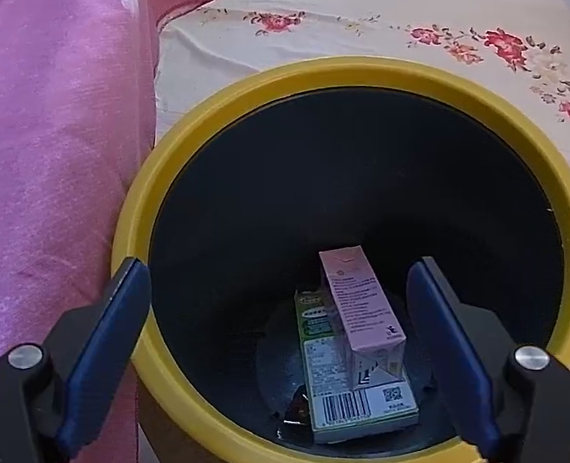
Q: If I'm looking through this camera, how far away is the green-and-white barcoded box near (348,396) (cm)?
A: 32.0 cm
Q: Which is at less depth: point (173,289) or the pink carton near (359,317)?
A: Point (173,289)
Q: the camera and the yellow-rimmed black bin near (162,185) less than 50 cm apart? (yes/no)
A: Yes
